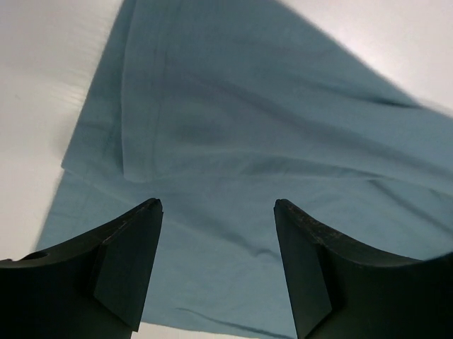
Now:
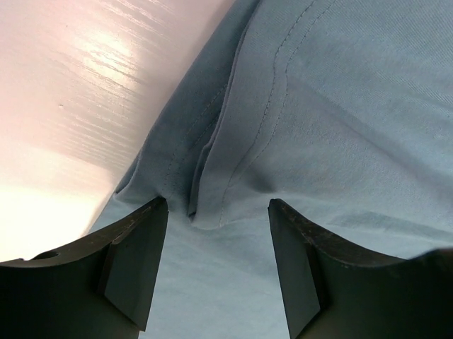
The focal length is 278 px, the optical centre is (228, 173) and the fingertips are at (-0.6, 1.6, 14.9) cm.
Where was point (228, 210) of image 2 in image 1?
[153, 167]
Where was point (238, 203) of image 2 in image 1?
[160, 160]
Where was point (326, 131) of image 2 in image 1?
[206, 94]
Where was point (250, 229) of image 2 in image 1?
[182, 187]
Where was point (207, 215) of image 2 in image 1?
[133, 168]
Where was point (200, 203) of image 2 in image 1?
[125, 158]
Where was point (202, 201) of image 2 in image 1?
[126, 156]
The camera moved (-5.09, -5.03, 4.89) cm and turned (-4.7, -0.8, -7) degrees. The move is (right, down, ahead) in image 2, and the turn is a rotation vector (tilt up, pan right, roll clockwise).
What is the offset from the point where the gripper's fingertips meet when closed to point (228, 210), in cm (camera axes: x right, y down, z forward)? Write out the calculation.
Match in image 1: (153, 167)
Lens distortion: small
Without the rotation = (153, 167) rotated by (4.7, 0.8, 7) degrees = (159, 135)
Disparity in y = 135 − 210 = -75 px
Pixels from centre = 135 − 173 = -38 px
Depth = (focal length × move down − pixels from centre × move ahead) ÷ disparity = (278 × (-5.03) − (-38) × 4.89) ÷ (-75) = (-1398.34 − (-185.82)) ÷ (-75) = -1212.52 ÷ (-75) = 16.2 cm
Right of the camera = (x − centre x) × depth ÷ focal length = (228 − 228) × 16.2 ÷ 278 = 0.0 cm
Down from the camera = (y − centre y) × depth ÷ focal length = (210 − 173) × 16.2 ÷ 278 = 2.2 cm
Offset = (right, down, depth) − fingertips = (0.0, 2.2, 16.2) − (-0.6, 1.6, 14.9) = (0.6, 0.6, 1.3) cm
If I closed now, would that point be between the fingertips? maybe
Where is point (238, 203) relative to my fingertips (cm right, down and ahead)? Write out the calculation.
Match in image 1: (160, 160)
Lens distortion: small
Without the rotation = (160, 160) rotated by (4.7, 0.8, 7) degrees = (167, 129)
Disparity in y = 129 − 203 = -74 px
Pixels from centre = 129 − 173 = -44 px
Depth = (focal length × move down − pixels from centre × move ahead) ÷ disparity = (278 × (-5.03) − (-44) × 4.89) ÷ (-74) = (-1398.34 − (-215.16)) ÷ (-74) = -1183.18 ÷ (-74) = 16.0 cm
Right of the camera = (x − centre x) × depth ÷ focal length = (238 − 228) × 16.0 ÷ 278 = 0.6 cm
Down from the camera = (y − centre y) × depth ÷ focal length = (203 − 173) × 16.0 ÷ 278 = 1.7 cm
Offset = (right, down, depth) − fingertips = (0.6, 1.7, 16.0) − (-0.6, 1.6, 14.9) = (1.2, 0.1, 1.1) cm
If I closed now, would that point be between the fingertips? maybe
